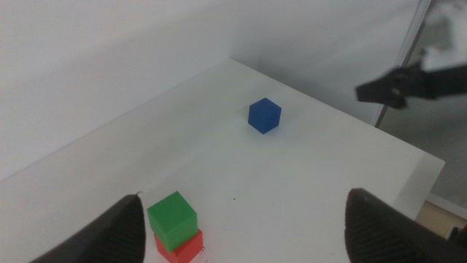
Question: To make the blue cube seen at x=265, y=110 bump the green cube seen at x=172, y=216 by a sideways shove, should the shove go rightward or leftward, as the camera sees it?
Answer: leftward

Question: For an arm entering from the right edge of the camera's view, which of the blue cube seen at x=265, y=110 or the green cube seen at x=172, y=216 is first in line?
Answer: the blue cube

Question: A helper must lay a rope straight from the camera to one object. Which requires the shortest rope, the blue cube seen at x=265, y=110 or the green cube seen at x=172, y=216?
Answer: the green cube

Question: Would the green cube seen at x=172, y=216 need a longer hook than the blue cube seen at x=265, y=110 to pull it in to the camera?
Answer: no

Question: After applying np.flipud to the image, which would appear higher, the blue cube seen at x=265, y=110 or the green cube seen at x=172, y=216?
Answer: the green cube

